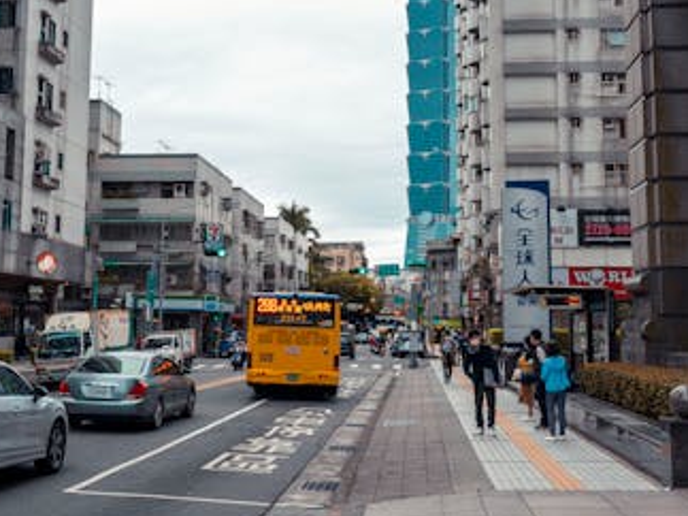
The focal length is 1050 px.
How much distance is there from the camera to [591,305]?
92.4ft

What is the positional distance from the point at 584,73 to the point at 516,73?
412 cm

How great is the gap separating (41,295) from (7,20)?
1410cm

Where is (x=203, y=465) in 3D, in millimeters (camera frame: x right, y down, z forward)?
(-2088, 3042, 15617)

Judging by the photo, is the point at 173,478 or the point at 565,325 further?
the point at 565,325

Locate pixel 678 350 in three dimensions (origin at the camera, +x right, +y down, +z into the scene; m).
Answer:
(6.57, 1.79, 21.24)

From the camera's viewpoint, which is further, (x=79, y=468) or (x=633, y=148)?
(x=633, y=148)

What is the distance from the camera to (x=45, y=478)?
1368cm

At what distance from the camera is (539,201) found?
35999mm

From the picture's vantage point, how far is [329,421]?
24486 millimetres

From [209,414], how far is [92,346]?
18.4 meters

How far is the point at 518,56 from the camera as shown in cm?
6464

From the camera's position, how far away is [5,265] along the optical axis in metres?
45.9

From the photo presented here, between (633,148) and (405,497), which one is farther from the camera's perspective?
(633,148)

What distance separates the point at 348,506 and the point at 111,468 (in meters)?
3.96

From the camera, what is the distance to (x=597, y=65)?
2535 inches

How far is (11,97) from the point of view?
160 ft

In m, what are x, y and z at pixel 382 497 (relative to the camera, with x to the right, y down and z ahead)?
(0.45, 2.88, 13.00)

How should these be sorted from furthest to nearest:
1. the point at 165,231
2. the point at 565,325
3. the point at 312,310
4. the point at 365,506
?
the point at 165,231
the point at 565,325
the point at 312,310
the point at 365,506

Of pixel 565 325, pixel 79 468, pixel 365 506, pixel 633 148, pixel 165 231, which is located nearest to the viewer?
pixel 365 506

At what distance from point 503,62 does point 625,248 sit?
13.4 m

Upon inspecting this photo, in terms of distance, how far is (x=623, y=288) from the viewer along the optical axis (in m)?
26.7

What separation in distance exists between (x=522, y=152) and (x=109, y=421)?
156 feet
